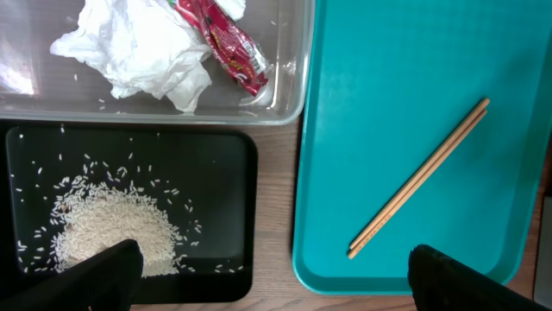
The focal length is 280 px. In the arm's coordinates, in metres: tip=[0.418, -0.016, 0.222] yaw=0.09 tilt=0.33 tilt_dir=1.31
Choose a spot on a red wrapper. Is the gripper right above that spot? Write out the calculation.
Red wrapper: pixel (236, 51)
Spot straight below the gripper: (252, 157)
Gap right in the image ≈ -0.016 m
Gap up in the image ≈ 0.108 m
Image right, in the arm's axes = (cos(yaw), sin(yaw)) = (cos(0.09), sin(0.09)) = (0.996, 0.090)
Image up, in the arm's axes = (-sin(yaw), cos(yaw)) = (-0.090, 0.996)
Move = gap right × image right + gap up × image up = -0.016 × (0.996, 0.090) + 0.108 × (-0.090, 0.996) = (-0.026, 0.106) m
Target = tip + move = (0.418, -0.016) + (-0.026, 0.106) = (0.392, 0.090) m
Length of the move = √((-0.026)² + 0.106²) = 0.109 m
Lined up (within 0.02 m)? 0.109 ≥ 0.02, so no
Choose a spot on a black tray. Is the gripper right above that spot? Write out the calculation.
Black tray: pixel (202, 159)
Spot straight below the gripper: (252, 157)
Gap right in the image ≈ -0.056 m
Gap up in the image ≈ -0.001 m
Image right, in the arm's axes = (cos(yaw), sin(yaw)) = (cos(0.09), sin(0.09)) = (0.996, 0.090)
Image up, in the arm's axes = (-sin(yaw), cos(yaw)) = (-0.090, 0.996)
Move = gap right × image right + gap up × image up = -0.056 × (0.996, 0.090) + (-0.001) × (-0.090, 0.996) = (-0.056, -0.006) m
Target = tip + move = (0.418, -0.016) + (-0.056, -0.006) = (0.362, -0.022) m
Length of the move = √((-0.056)² + (-0.006)²) = 0.056 m
Lined up (within 0.02 m)? 0.056 ≥ 0.02, so no
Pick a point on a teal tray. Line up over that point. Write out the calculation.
Teal tray: pixel (415, 56)
Spot straight below the gripper: (252, 157)
Gap right in the image ≈ 0.184 m
Gap up in the image ≈ 0.115 m
Image right, in the arm's axes = (cos(yaw), sin(yaw)) = (cos(0.09), sin(0.09)) = (0.996, 0.090)
Image up, in the arm's axes = (-sin(yaw), cos(yaw)) = (-0.090, 0.996)
Move = gap right × image right + gap up × image up = 0.184 × (0.996, 0.090) + 0.115 × (-0.090, 0.996) = (0.173, 0.131) m
Target = tip + move = (0.418, -0.016) + (0.173, 0.131) = (0.591, 0.115) m
Length of the move = √(0.173² + 0.131²) = 0.217 m
Lined up to begin with (within 0.02 m)? 0.217 ≥ 0.02, so no
